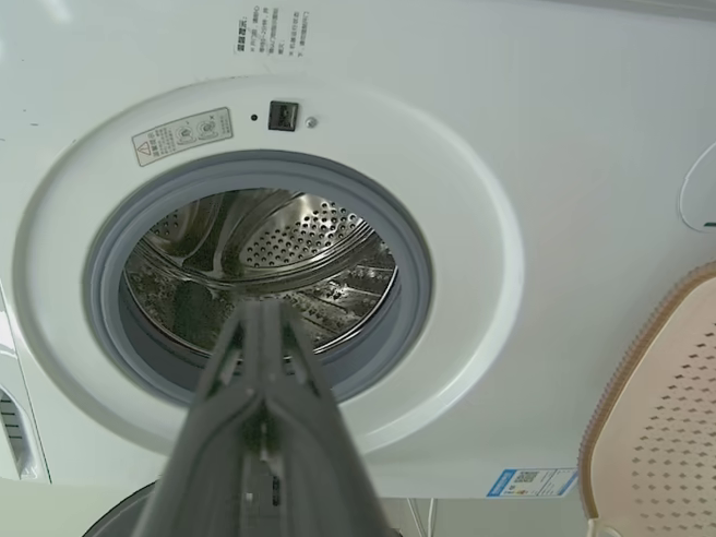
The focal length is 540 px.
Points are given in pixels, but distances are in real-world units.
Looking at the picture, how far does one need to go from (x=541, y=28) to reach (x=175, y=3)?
0.25m

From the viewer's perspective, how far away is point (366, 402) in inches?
25.27

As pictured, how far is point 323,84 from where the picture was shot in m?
0.41

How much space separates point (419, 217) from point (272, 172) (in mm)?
139

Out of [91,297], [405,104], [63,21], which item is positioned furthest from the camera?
[91,297]

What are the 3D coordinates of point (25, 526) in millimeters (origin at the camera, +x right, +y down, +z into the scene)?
(-833, 655, 1207)

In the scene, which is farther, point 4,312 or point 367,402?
point 367,402

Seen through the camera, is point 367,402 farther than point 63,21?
Yes

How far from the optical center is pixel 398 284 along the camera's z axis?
562 millimetres

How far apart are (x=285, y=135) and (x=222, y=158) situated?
0.06 meters

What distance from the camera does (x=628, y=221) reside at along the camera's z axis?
0.52 meters

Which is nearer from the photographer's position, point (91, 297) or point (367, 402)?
point (91, 297)

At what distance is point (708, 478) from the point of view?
59.5 cm

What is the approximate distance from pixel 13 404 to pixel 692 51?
0.70m

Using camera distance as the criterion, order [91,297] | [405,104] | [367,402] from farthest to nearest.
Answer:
[367,402], [91,297], [405,104]

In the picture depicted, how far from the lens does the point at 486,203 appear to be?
0.50 meters

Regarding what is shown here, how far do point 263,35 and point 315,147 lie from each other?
102 millimetres

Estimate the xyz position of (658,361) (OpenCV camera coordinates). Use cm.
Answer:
(26.7, 8.5, 53.9)

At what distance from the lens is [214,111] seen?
0.40 m

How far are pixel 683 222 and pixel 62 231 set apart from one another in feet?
1.79

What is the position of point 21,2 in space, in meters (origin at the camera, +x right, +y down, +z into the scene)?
(-0.217, -0.174, 0.319)

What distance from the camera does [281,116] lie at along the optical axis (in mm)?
417

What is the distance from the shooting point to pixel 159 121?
1.310 feet
